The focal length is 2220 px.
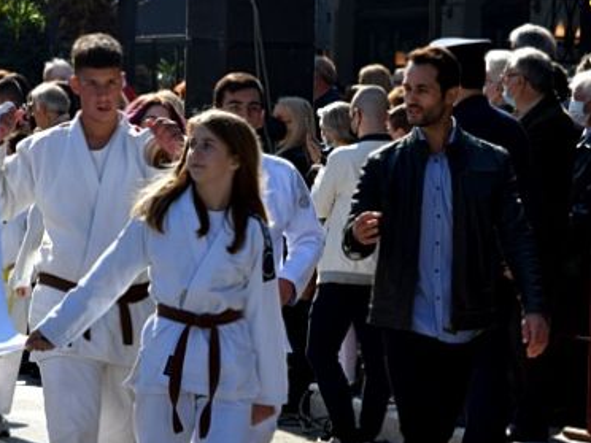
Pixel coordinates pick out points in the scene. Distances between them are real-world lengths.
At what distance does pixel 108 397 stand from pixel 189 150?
134 centimetres

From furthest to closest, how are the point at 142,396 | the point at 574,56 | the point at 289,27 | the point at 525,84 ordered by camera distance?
1. the point at 574,56
2. the point at 289,27
3. the point at 525,84
4. the point at 142,396

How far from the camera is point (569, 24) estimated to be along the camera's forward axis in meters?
23.6

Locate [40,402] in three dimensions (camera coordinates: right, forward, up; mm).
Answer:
(-1627, 14136, -1156)

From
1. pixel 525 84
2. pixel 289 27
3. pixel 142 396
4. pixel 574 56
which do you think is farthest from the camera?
pixel 574 56

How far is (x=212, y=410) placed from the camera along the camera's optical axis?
24.4 feet

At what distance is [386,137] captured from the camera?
11.5 m

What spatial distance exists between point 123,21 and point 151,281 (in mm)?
16057

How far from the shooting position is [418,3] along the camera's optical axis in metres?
29.5

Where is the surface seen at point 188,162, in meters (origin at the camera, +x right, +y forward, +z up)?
(-0.36, 7.48, 0.20)

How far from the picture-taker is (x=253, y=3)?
16.2m

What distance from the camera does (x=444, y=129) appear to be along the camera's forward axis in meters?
8.41

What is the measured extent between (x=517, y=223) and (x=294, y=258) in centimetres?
87

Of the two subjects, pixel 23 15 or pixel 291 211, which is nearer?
pixel 291 211

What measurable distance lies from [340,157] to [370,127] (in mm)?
223

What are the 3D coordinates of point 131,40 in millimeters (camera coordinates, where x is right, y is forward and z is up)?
(-1728, 23326, 1903)

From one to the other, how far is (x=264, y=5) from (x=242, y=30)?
25 centimetres

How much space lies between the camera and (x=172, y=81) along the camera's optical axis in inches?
1021

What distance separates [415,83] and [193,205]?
1.27 metres

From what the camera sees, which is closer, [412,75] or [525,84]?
[412,75]

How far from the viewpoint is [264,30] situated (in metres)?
16.3

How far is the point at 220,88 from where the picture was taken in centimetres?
1014

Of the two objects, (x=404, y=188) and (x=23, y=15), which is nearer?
(x=404, y=188)
